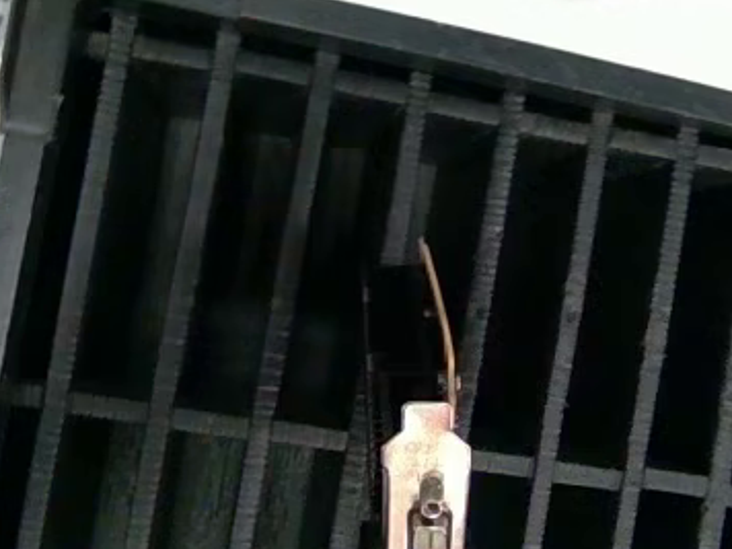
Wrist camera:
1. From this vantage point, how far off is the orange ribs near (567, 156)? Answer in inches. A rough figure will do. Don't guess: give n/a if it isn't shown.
n/a
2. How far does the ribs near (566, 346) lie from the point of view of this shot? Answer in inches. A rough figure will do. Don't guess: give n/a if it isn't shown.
13in, roughly.
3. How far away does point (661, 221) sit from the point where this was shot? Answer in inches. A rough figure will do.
It's about 13in away.
